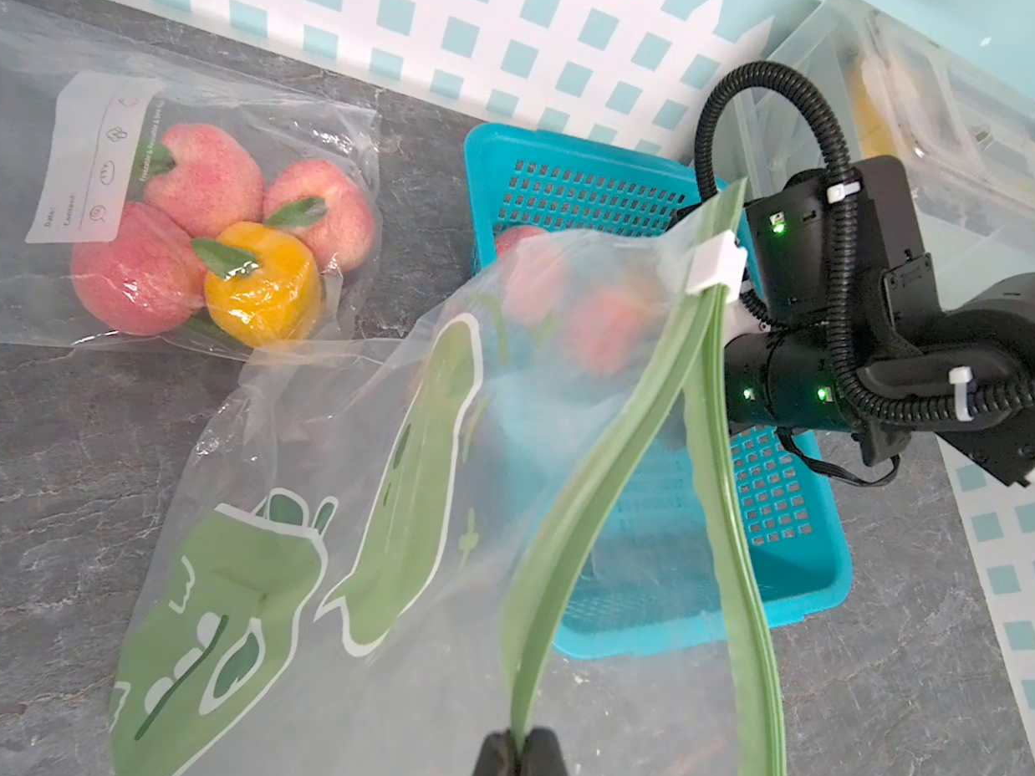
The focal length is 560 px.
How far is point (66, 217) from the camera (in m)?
0.323
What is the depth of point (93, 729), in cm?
30.0
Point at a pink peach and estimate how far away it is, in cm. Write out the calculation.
Position in the image: (339, 230)
Edges: (303, 241), (352, 181)
Size in pixels = √((352 - 303)² + (241 - 181)²) = 77 px
True size ≈ 5.5 cm
Depth = focal length · true size / size in pixels = 560 · 5.5 / 77 = 40.0 cm
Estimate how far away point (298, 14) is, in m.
0.496
